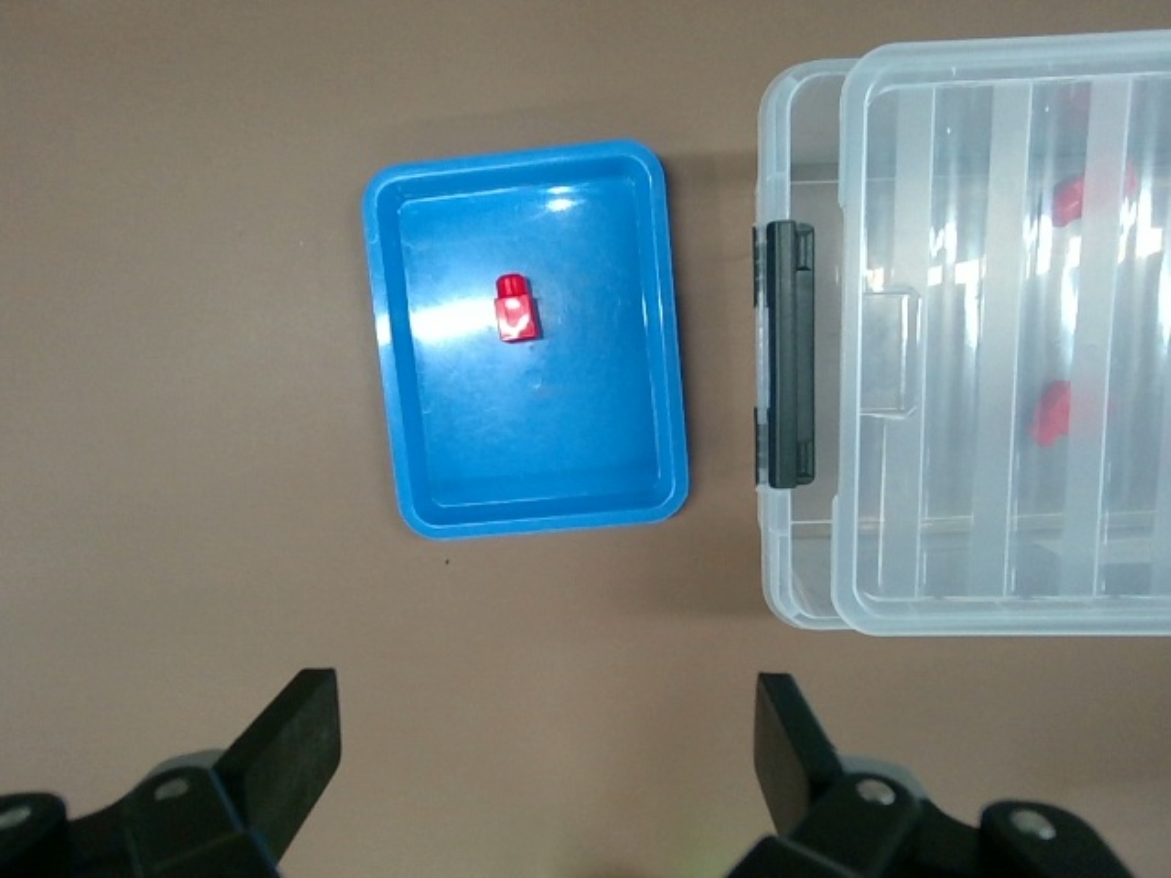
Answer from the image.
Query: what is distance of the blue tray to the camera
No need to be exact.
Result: 659 mm
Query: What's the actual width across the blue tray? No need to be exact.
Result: 263 mm
